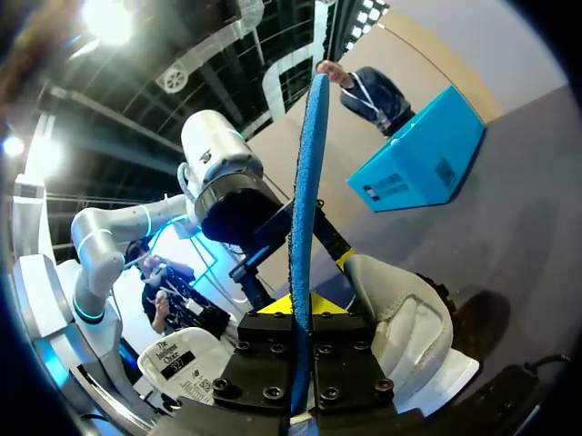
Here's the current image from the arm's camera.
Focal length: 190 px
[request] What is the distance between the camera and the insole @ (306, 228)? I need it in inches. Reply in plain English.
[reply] From the lens, the insole @ (306, 228) is about 3.2 in away.
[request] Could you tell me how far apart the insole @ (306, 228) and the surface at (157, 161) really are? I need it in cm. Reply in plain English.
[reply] From the insole @ (306, 228) to the surface at (157, 161) it is 566.1 cm.
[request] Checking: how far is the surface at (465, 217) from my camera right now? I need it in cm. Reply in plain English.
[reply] Relative to the camera, the surface at (465, 217) sits at a depth of 20.1 cm.
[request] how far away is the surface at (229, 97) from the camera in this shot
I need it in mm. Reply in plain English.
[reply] The surface at (229, 97) sits 3989 mm from the camera.
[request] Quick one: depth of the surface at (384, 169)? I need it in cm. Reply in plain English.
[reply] From the lens, the surface at (384, 169) is about 37.1 cm away.
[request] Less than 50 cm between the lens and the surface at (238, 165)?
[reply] yes
